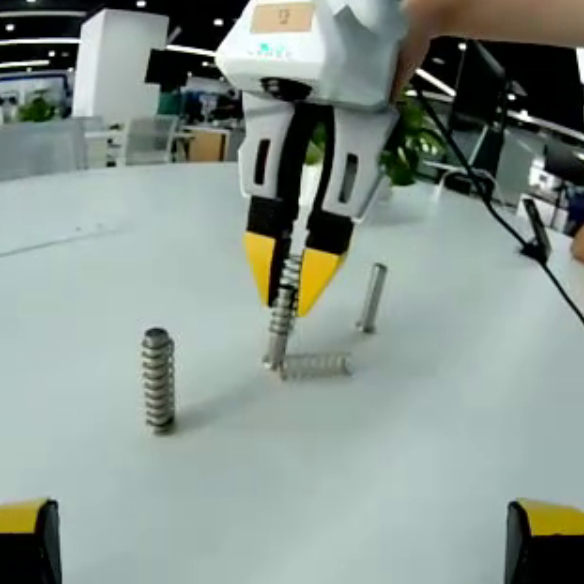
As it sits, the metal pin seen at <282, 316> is 5.5 cm tall.
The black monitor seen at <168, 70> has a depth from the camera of 317.1 cm.
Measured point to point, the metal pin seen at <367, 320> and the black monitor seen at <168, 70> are 399.7 cm apart.
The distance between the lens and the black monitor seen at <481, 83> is 142.2 cm.
